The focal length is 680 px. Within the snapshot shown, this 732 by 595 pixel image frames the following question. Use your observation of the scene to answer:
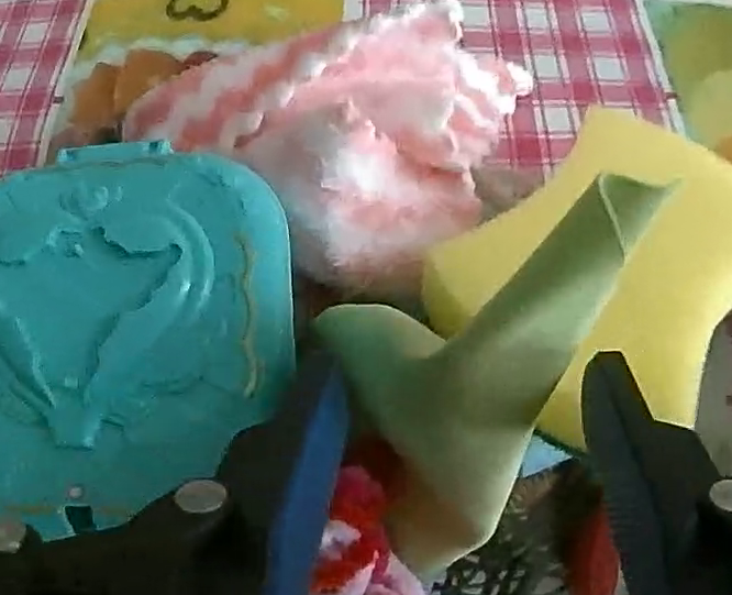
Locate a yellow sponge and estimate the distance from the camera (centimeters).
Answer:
[692,252], 16.0 centimeters

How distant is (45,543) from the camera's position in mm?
78

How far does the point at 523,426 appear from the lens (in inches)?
4.76

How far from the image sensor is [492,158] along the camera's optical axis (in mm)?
232

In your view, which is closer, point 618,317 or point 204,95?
point 618,317

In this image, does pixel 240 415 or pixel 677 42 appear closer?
pixel 240 415

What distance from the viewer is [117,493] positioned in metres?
0.114

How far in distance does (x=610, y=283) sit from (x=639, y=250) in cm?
7.4

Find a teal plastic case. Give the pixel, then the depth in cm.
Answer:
(110, 333), 12.1 cm

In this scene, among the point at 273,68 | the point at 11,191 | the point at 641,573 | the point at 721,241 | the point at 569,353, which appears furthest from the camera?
the point at 273,68

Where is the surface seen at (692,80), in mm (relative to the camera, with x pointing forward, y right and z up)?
(246, 135, 88)

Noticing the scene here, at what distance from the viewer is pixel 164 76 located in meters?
0.249

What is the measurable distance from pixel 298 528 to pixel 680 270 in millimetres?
119

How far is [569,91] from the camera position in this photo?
0.244 m

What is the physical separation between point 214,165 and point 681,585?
116mm

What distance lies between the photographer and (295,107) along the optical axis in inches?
6.95

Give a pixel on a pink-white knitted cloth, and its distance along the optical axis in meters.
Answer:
[375,124], 0.174 meters

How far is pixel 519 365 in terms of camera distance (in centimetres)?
10.8

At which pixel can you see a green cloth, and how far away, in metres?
[485, 386], 0.111 metres

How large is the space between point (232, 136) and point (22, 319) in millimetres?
83

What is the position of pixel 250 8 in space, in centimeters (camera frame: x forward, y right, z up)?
(26.0, -5.1, 11.8)
